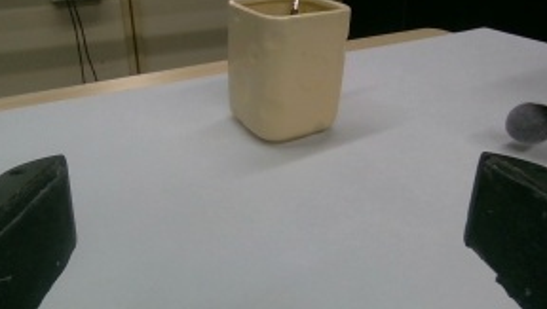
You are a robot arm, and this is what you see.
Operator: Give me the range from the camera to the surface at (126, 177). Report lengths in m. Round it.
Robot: 0.31 m
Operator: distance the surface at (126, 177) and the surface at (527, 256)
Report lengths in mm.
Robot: 275 mm
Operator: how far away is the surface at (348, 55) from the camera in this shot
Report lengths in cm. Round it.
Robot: 57 cm
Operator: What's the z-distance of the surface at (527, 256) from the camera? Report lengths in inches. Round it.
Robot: 3 in
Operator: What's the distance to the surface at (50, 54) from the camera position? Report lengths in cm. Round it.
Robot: 132 cm
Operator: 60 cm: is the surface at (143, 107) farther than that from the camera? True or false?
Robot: False
